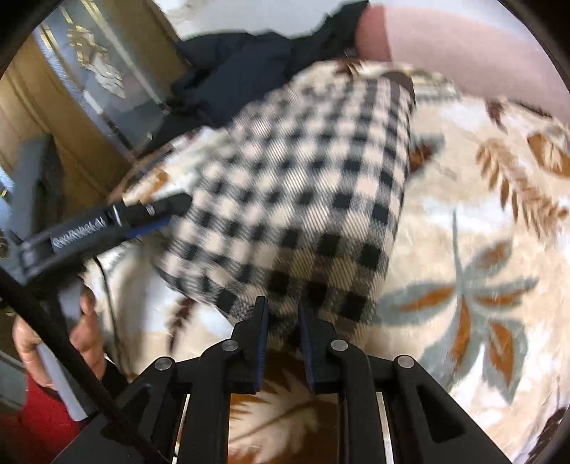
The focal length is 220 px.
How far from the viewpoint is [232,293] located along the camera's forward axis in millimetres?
141

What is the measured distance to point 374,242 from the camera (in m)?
0.115

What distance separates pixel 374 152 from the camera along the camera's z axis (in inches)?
5.26

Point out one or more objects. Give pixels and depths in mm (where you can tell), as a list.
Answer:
- checked garment (303, 199): 137 mm
- leaf-print blanket (480, 250)

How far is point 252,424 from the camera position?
0.110 m

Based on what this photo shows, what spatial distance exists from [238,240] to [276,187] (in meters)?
0.046

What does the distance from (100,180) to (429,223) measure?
106.8 cm

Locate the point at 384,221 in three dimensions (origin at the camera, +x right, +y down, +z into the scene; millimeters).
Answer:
(61, -14, 119)

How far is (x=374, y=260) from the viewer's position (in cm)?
11.3

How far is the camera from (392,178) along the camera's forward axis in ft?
0.421

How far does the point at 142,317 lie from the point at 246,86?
0.433 m

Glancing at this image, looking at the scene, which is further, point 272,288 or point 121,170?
point 121,170

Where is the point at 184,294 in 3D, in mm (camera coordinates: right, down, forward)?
(-89, 45, 185)

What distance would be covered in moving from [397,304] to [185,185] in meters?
0.313

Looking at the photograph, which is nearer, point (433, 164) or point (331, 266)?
point (331, 266)

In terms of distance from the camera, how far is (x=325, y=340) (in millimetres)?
79

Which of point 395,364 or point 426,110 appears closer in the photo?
point 395,364

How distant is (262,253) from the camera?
0.137 m
